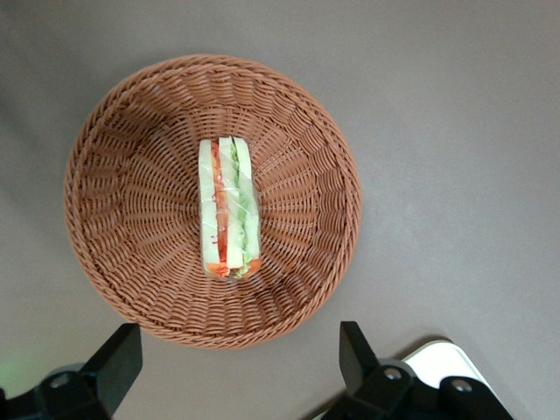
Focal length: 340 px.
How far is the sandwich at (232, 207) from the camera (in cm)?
29.3
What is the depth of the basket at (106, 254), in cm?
32.9
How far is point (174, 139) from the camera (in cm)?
36.0
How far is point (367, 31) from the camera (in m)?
0.349
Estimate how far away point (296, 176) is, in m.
0.366
